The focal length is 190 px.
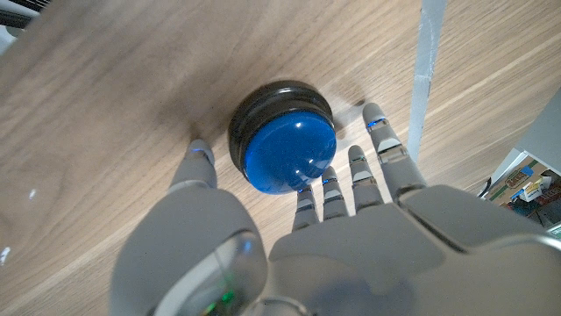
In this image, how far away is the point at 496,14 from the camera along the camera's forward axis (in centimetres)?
15.8

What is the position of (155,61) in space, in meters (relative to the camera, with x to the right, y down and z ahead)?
(-0.069, -0.053, 0.106)

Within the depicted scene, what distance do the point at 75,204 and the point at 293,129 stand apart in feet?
0.57

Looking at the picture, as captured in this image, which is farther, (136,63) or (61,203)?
(61,203)

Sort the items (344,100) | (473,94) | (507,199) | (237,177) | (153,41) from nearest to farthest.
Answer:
(153,41), (344,100), (237,177), (473,94), (507,199)

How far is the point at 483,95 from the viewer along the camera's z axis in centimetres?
22.8

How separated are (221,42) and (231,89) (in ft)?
0.09

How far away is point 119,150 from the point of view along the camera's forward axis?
132 mm

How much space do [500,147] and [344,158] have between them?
0.35 m

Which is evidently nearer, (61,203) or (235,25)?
(235,25)

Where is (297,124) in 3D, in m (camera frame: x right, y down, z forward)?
(0.011, -0.026, 0.127)

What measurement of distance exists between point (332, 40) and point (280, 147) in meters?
0.07

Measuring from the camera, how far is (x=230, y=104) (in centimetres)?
13.6

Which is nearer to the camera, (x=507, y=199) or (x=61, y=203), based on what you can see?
(x=61, y=203)

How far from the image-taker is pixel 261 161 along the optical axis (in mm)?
136

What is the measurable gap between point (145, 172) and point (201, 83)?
8.1cm

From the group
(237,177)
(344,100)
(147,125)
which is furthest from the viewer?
(237,177)

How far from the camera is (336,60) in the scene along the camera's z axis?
13.9cm

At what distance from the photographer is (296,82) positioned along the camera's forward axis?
0.452ft

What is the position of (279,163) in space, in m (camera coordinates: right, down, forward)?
(-0.002, -0.003, 0.141)

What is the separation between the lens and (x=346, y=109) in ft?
0.57

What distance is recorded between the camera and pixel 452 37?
0.16m

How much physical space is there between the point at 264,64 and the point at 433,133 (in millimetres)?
241
